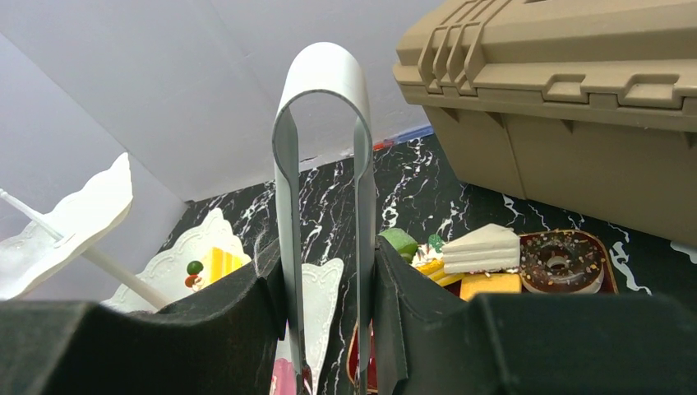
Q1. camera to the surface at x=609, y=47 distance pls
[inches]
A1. 8.8

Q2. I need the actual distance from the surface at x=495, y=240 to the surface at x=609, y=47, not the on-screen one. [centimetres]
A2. 17.8

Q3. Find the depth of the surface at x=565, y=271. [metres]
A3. 0.308

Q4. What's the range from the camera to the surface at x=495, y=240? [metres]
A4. 0.337

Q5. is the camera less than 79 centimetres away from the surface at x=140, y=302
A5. Yes.

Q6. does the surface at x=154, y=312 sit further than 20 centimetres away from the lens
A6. Yes.

